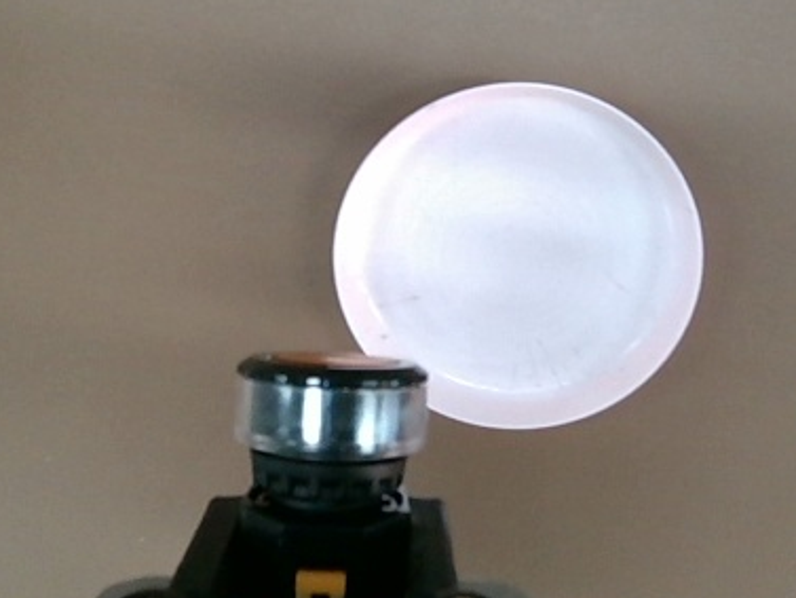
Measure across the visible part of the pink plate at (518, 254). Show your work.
True size ≈ 18.5 cm
Edges: (386, 136), (655, 371)
Apparent size = sqrt((655 - 386)^2 + (371 - 136)^2) = 357 px
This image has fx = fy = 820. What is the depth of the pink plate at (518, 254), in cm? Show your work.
Distance from the camera = focal length * true size / apparent size = 820 * 18.5 / 357 = 42.5 cm
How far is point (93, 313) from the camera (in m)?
0.478
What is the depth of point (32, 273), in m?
0.476
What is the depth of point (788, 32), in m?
0.380
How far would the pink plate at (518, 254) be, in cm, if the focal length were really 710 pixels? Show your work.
Distance from the camera = focal length * true size / apparent size = 710 * 18.5 / 357 = 36.8 cm
